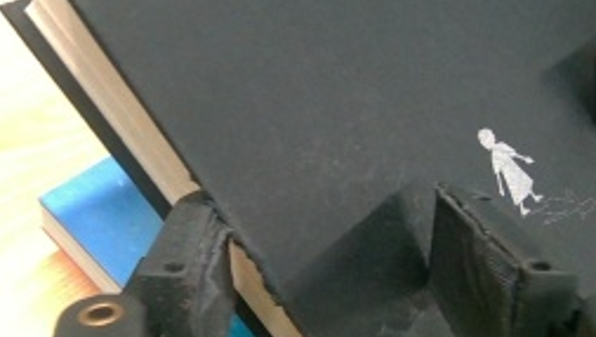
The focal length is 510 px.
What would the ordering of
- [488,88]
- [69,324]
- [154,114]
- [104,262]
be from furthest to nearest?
[104,262]
[488,88]
[154,114]
[69,324]

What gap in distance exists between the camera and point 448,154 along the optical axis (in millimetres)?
127

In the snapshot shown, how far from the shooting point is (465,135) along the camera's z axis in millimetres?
130

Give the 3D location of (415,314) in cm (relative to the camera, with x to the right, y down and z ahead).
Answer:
(2.7, 3.4, 11.9)

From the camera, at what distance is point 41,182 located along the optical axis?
0.22m

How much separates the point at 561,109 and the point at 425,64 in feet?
0.15

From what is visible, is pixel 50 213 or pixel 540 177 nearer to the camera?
pixel 540 177

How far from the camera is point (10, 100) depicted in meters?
0.24

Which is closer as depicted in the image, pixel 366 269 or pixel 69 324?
pixel 69 324

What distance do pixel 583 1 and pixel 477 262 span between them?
110 millimetres

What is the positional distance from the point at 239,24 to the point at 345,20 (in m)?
0.03

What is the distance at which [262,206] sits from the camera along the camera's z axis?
0.10 metres

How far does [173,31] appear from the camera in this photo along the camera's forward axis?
4.30 inches

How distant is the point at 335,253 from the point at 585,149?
85 millimetres

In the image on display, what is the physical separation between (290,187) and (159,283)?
44mm

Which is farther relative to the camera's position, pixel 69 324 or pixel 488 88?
pixel 488 88

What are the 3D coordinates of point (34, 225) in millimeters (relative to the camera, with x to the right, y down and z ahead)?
(-109, 23, 205)

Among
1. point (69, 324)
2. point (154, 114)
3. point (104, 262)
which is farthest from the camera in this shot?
point (104, 262)

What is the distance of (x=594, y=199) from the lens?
5.85 inches

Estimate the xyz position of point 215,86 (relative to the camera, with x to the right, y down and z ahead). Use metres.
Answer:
(-0.018, -0.018, 0.110)

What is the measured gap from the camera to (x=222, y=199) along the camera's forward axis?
0.326 feet

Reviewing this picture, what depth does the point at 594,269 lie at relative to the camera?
141 mm

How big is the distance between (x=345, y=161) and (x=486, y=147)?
0.139ft
